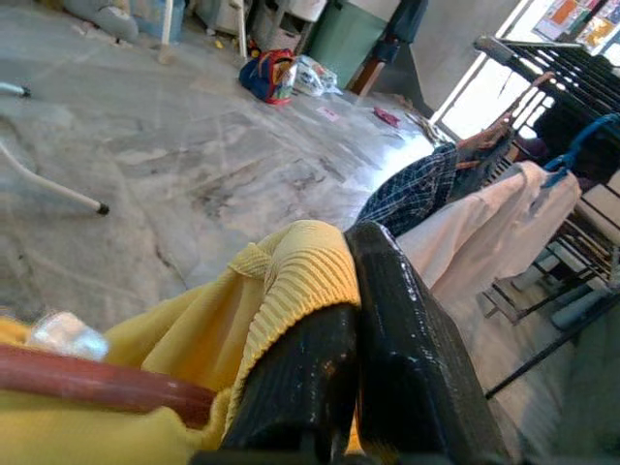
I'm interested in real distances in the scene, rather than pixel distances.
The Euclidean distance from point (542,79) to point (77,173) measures 115 centimetres.
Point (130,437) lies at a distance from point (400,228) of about 59 centimetres.
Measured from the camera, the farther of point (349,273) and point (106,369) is point (106,369).
